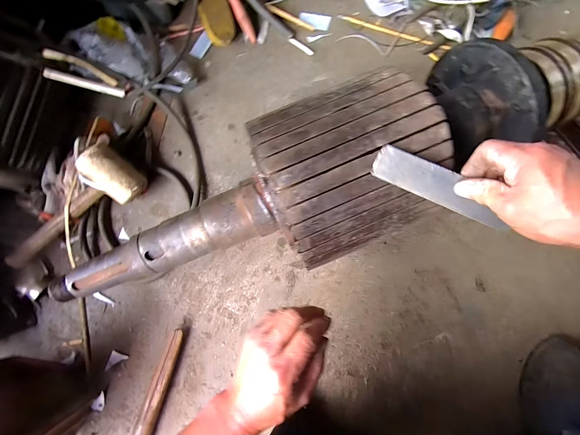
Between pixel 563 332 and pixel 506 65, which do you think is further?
pixel 563 332

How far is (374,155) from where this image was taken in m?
0.292

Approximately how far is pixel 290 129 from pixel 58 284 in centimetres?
40.7

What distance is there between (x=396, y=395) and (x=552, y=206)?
1.429 ft

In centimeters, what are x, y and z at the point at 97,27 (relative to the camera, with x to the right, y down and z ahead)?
(-36.3, -36.0, 49.6)

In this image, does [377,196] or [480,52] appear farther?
[480,52]

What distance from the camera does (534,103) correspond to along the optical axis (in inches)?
12.37

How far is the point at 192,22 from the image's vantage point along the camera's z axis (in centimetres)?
55.9

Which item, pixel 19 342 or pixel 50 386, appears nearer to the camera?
pixel 50 386

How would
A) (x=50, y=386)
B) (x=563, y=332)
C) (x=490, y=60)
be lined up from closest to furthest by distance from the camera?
(x=490, y=60) → (x=50, y=386) → (x=563, y=332)

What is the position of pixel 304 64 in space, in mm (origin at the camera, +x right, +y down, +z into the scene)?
(33, -336, 578)

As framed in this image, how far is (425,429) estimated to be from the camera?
0.473 metres

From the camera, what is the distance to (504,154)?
0.768 ft

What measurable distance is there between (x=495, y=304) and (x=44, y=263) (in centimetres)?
87.3

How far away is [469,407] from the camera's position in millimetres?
471

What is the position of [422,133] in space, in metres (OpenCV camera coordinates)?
(0.149, -0.094, 0.296)

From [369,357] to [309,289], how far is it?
0.543 ft

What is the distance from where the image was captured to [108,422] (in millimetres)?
496

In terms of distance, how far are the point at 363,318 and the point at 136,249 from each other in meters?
0.410

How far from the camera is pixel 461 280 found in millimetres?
502

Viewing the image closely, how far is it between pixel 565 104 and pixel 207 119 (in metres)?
0.599

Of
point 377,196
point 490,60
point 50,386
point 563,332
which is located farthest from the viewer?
point 563,332

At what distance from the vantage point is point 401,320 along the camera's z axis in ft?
1.630
